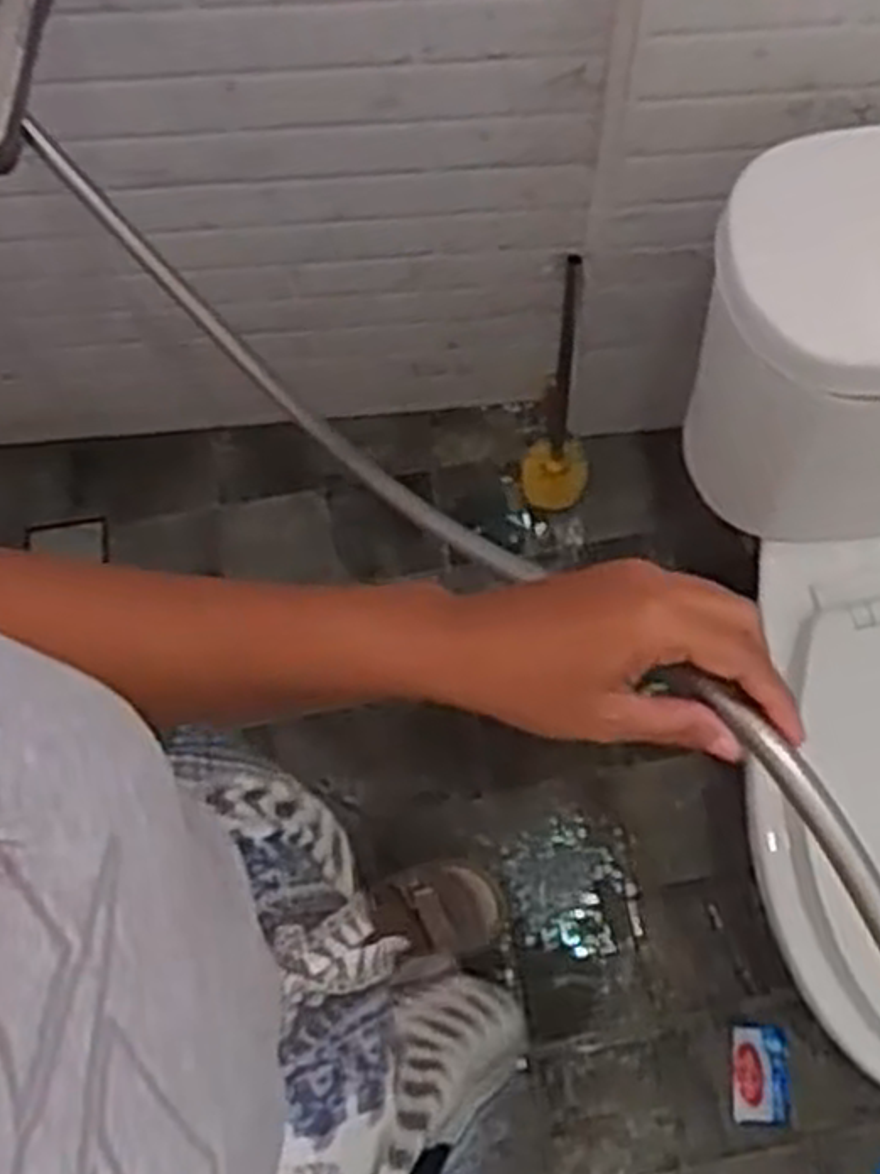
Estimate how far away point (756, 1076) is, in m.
1.311
